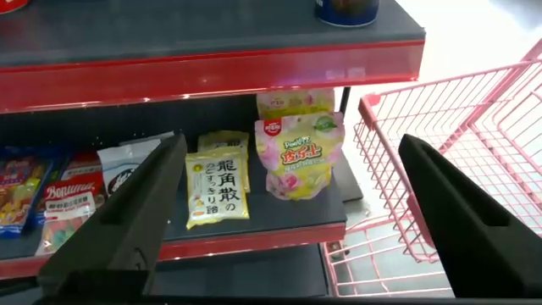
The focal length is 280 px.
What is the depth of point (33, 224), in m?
0.597
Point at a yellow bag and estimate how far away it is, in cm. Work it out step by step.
Pixel: (217, 197)
Endpoints: (187, 190), (243, 184)
Apparent span = sqrt((243 - 187)^2 + (190 - 184)^2) = 56 px
Real span: about 12.2 cm
Depth = focal length * real span / apparent span = 280 * 12.2 / 56 = 61.0 cm
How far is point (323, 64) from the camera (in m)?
0.272
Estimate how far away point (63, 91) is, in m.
0.260
